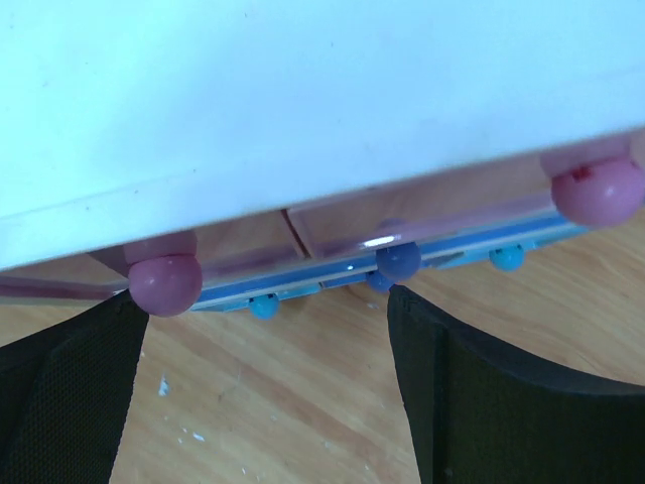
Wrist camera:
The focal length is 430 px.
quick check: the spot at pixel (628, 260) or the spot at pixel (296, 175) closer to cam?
The spot at pixel (296, 175).
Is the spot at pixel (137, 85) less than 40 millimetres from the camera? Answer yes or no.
No.
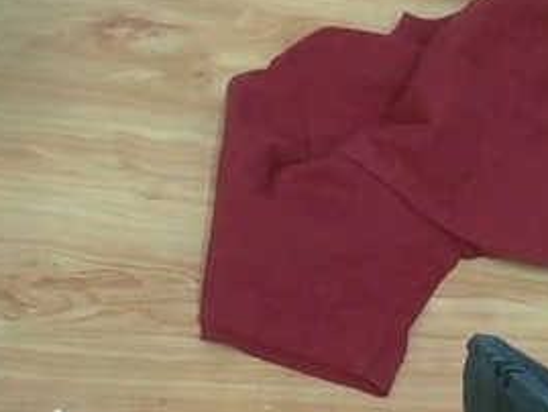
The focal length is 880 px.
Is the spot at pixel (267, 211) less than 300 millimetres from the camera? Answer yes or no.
No.
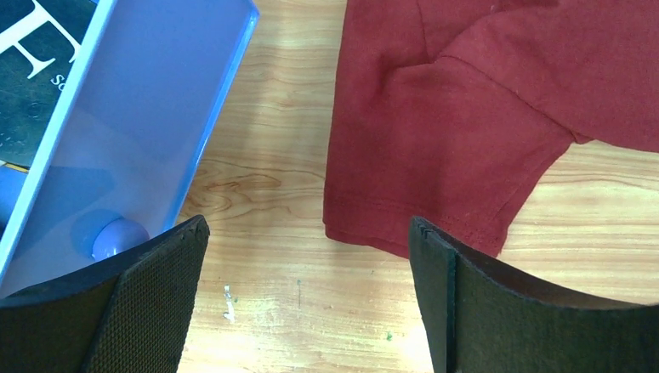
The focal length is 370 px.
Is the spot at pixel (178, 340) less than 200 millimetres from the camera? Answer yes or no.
Yes.
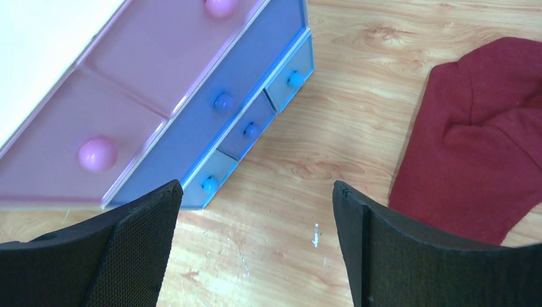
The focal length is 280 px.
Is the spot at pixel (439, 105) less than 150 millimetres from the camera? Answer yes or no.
No.
